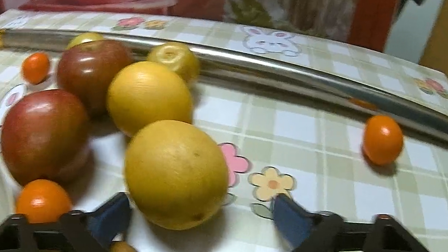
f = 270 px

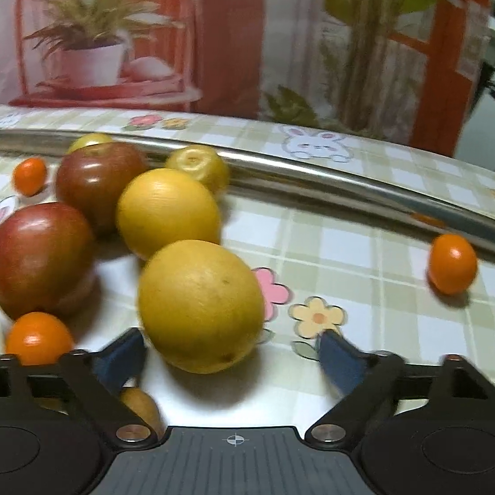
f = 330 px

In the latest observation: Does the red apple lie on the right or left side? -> Left
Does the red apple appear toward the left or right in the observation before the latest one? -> Left
